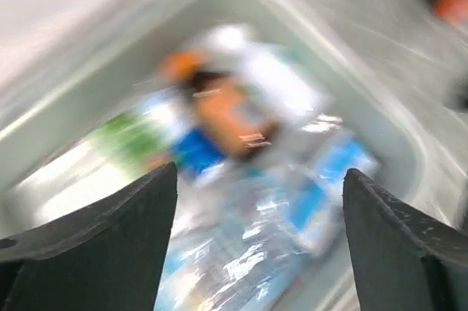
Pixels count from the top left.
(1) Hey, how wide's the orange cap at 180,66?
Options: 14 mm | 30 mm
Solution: 30 mm
